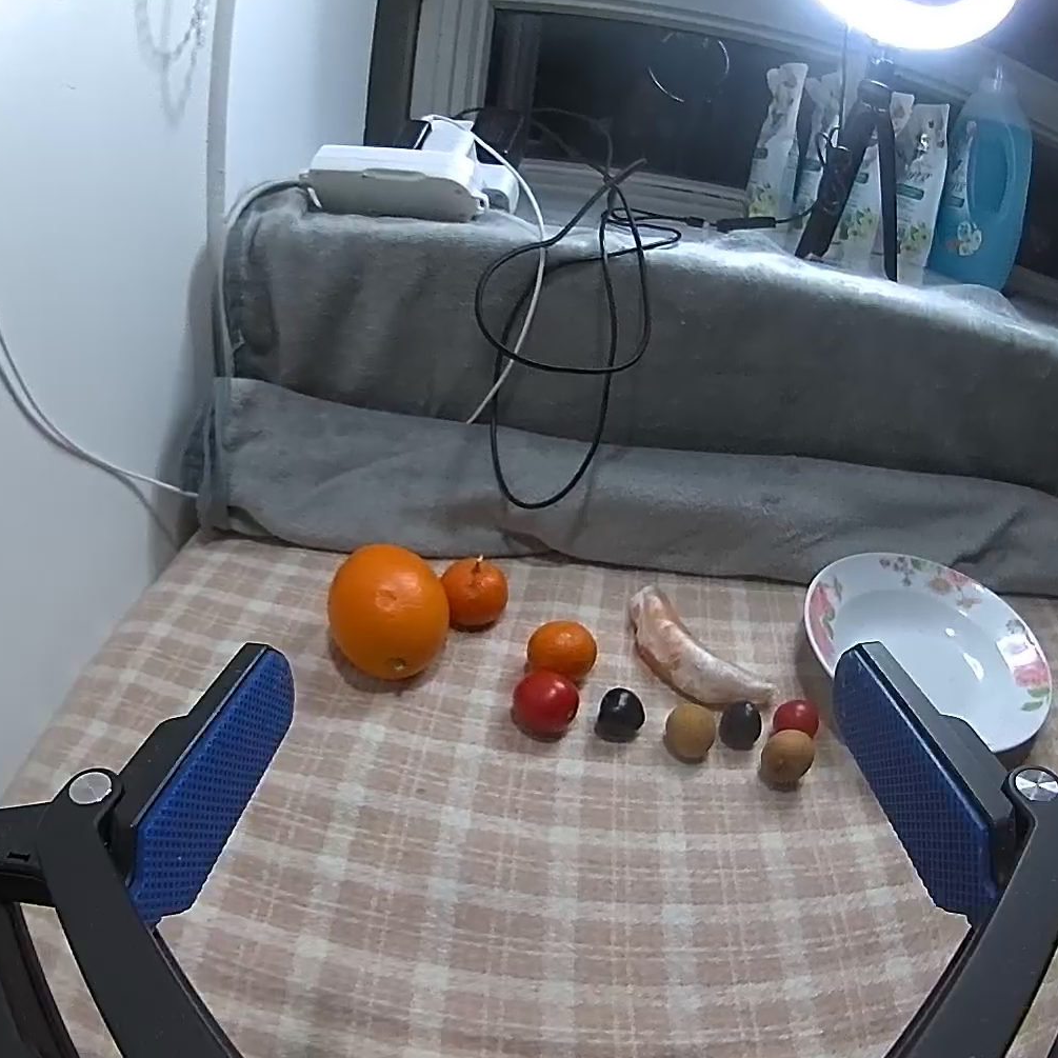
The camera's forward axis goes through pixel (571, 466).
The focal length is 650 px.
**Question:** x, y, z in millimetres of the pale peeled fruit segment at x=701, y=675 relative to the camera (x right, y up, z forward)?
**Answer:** (73, -113, 325)

